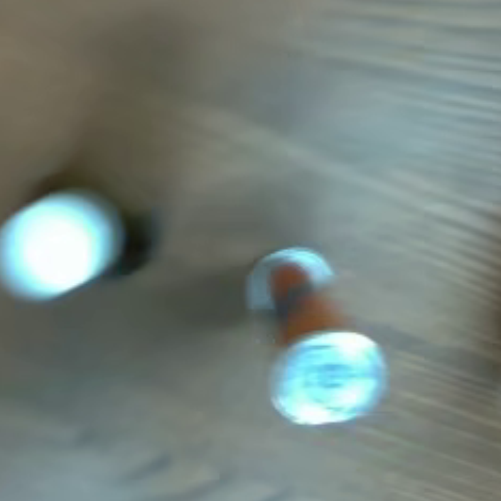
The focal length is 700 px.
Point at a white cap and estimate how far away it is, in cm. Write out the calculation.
Location: (58, 244)
Edge pixels: (36, 204), (77, 286)
Apparent size = sqrt((77 - 36)^2 + (286 - 204)^2) = 92 px
Physical size: about 2.8 cm
Depth = focal length * physical size / apparent size = 700 * 2.8 / 92 = 21.3 cm
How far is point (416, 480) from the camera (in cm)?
34.3
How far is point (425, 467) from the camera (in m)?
0.343
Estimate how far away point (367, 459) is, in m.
0.340
